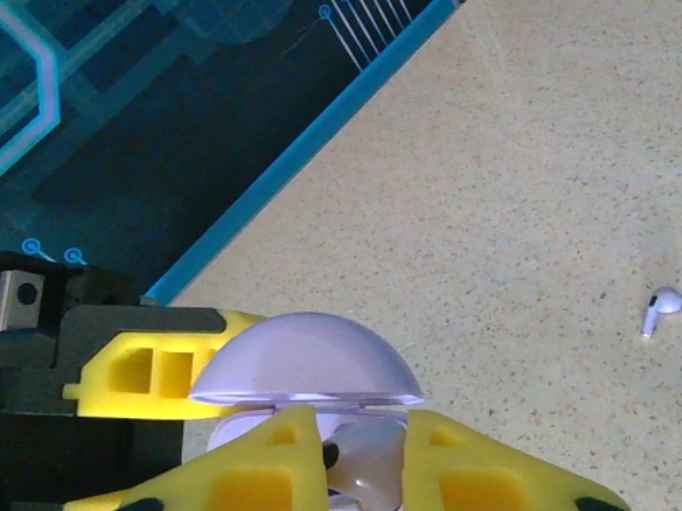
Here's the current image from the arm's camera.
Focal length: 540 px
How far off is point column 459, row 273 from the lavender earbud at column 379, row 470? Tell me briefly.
It's about 34.3 centimetres.
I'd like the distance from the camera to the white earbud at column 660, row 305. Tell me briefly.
Roughly 30.9 centimetres from the viewpoint.
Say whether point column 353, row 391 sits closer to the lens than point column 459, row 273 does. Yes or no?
Yes
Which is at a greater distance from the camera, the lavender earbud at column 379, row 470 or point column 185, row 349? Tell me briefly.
Point column 185, row 349, it's more distant.
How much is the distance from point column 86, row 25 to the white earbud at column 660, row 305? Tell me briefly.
It comes to 57.7 centimetres.
